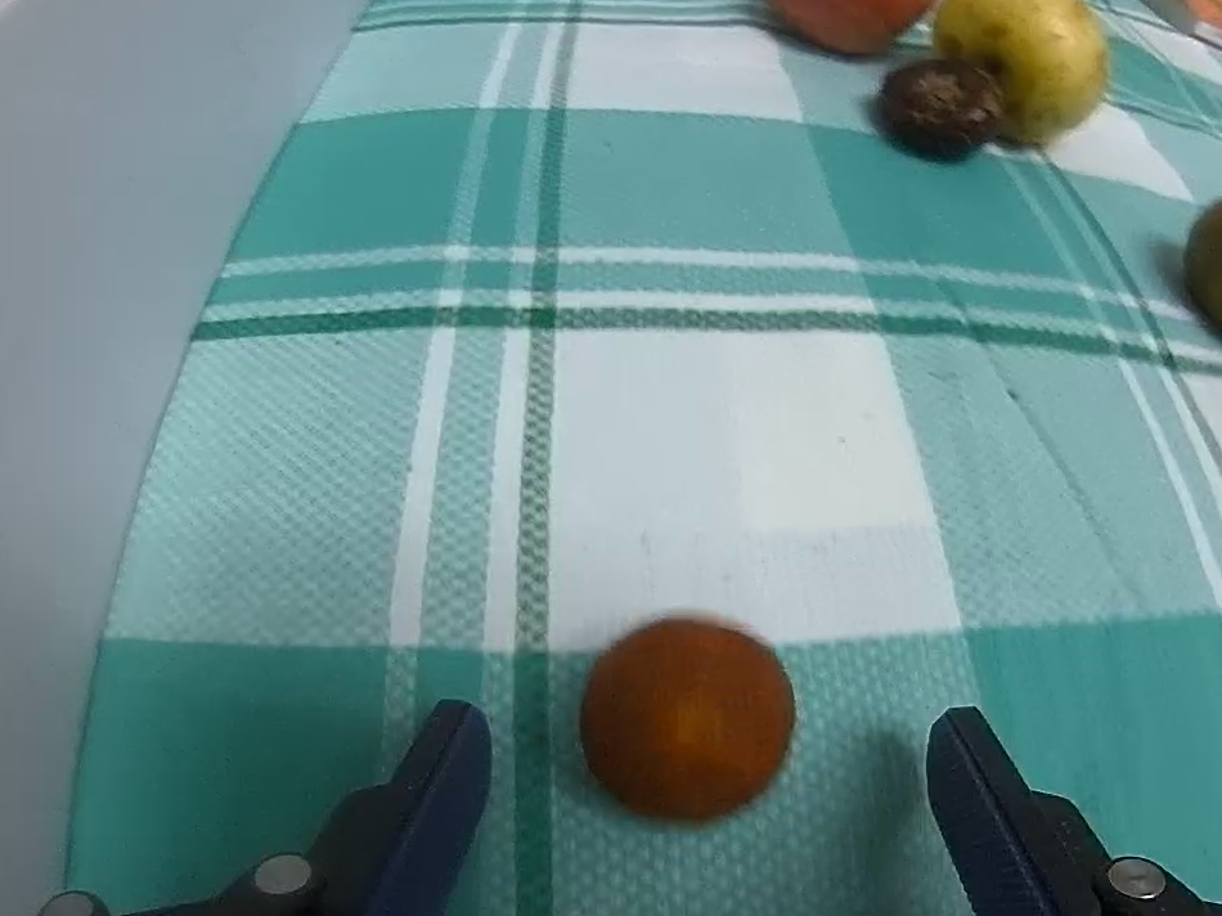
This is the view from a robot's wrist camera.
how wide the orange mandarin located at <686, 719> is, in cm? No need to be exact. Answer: 3cm
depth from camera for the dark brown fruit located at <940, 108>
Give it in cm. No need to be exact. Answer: 22cm
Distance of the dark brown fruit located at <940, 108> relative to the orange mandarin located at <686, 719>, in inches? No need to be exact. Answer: 8in
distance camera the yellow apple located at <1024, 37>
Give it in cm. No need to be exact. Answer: 22cm
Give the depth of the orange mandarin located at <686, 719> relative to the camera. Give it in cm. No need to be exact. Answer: 11cm
